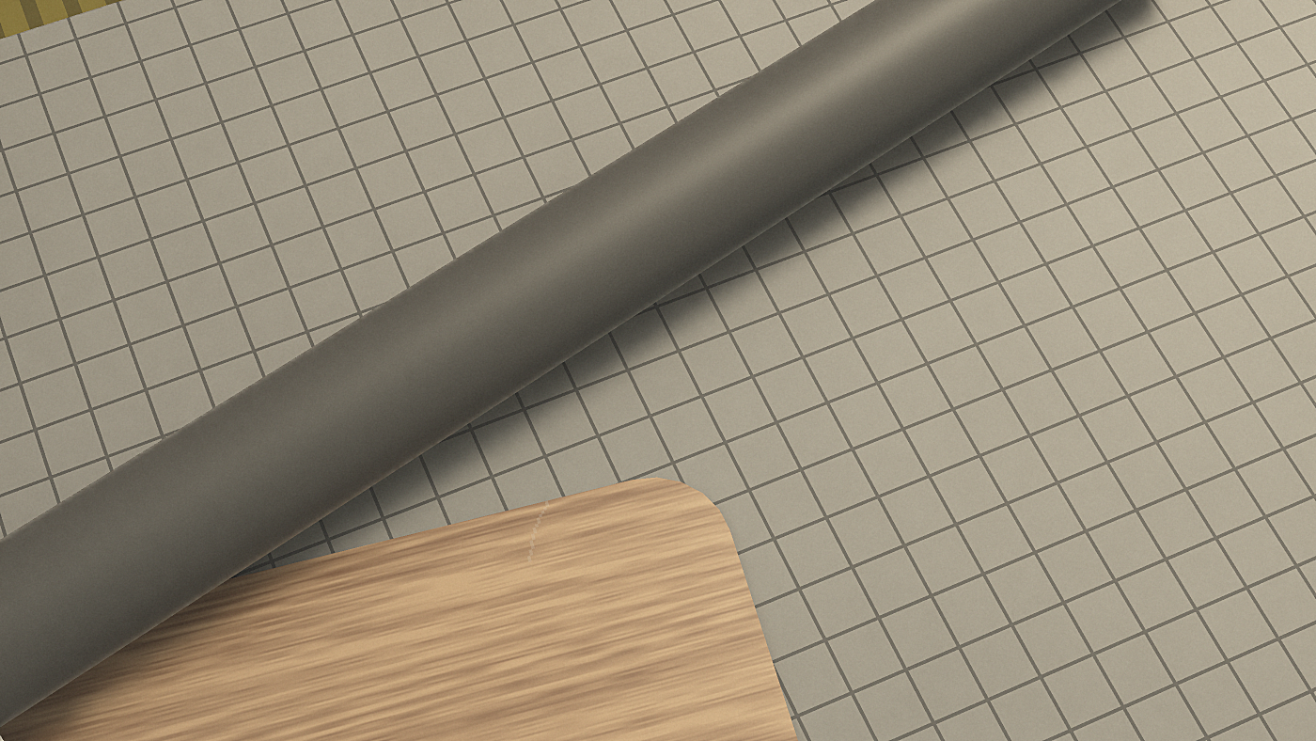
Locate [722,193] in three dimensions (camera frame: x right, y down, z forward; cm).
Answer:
(1.1, -3.1, 34.1)

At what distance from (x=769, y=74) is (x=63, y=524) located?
0.144m

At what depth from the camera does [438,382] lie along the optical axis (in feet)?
1.061

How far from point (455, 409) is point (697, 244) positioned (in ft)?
0.168

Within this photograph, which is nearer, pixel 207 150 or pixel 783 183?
pixel 783 183

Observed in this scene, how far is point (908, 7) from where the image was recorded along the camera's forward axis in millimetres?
358

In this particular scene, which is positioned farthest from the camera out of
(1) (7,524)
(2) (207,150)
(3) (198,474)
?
(2) (207,150)

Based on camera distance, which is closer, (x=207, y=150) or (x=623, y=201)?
(x=623, y=201)

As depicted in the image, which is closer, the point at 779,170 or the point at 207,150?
the point at 779,170

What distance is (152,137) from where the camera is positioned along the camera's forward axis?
1.224ft

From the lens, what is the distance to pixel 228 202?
1.203 ft

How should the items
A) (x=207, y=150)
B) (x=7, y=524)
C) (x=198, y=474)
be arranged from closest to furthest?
(x=198, y=474) < (x=7, y=524) < (x=207, y=150)

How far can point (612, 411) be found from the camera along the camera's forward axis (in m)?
0.347

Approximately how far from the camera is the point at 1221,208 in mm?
370

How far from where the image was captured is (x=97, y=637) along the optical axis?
307mm

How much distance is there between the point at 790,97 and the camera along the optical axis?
348 mm

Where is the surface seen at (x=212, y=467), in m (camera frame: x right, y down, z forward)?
(-0.070, 0.015, 0.312)

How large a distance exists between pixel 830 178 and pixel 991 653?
0.089 meters

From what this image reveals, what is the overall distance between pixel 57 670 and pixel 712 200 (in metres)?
0.132

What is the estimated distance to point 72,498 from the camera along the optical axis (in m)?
0.313

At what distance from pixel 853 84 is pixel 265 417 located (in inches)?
4.68

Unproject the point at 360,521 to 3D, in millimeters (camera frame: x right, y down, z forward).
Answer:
(-51, 26, 336)

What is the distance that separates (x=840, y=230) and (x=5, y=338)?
153mm
